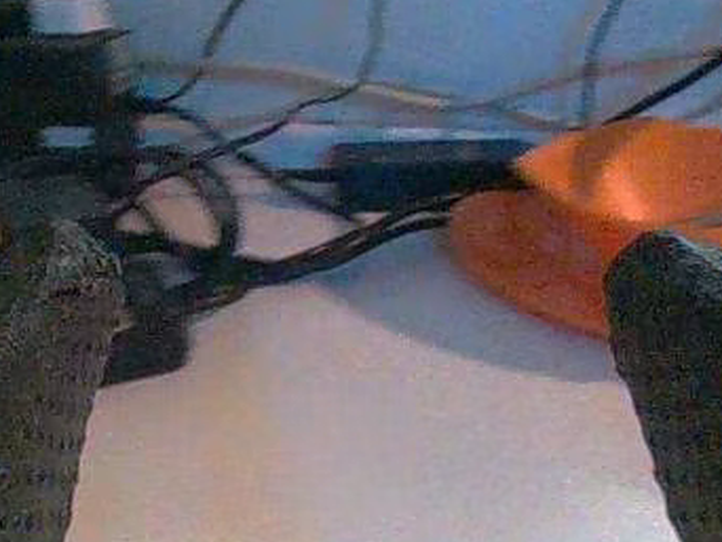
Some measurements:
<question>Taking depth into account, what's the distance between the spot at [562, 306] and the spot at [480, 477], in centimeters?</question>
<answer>11.7</answer>
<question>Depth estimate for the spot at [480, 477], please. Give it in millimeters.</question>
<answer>298</answer>
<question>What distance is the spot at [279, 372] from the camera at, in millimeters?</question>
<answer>356</answer>
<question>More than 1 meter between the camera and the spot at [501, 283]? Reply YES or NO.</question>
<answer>NO</answer>
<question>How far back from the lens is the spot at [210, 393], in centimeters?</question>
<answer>34.1</answer>
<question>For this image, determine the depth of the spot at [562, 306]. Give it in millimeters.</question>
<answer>390</answer>
